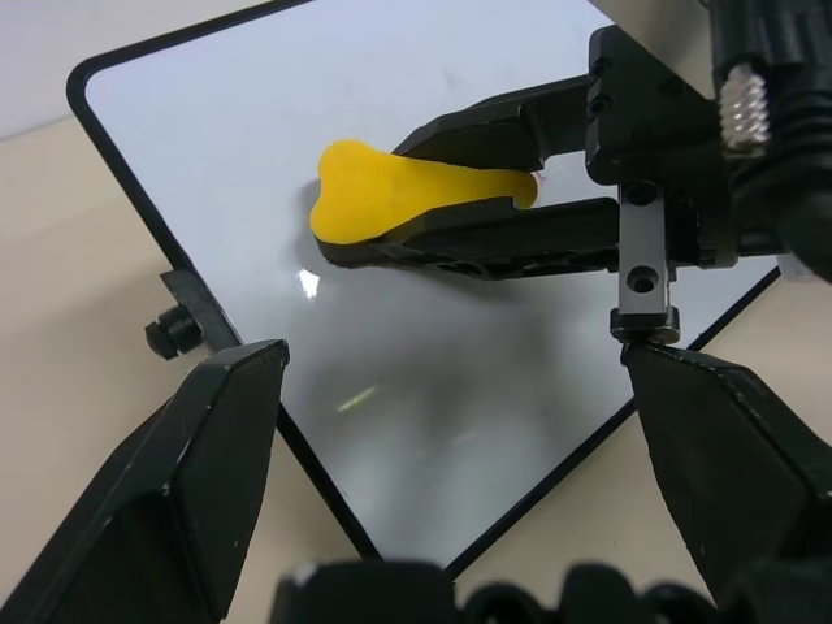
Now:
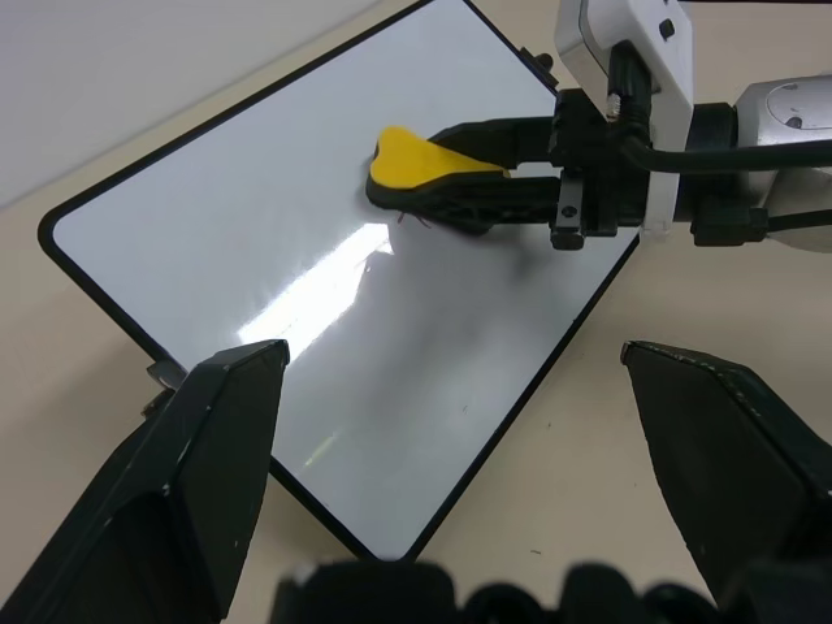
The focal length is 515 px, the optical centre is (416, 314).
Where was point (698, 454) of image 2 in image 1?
on the gripper
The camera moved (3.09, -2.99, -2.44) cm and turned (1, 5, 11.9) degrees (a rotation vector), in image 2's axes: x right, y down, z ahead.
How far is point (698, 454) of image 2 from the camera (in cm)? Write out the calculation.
Same point in image 1: it moves with the camera, so can't triangulate
Estimated depth ≈ 7.8 cm
